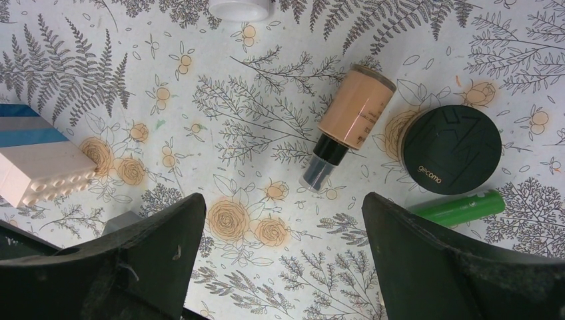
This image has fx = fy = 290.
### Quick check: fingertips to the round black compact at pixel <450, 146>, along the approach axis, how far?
5.2 centimeters

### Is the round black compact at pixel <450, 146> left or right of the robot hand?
Right

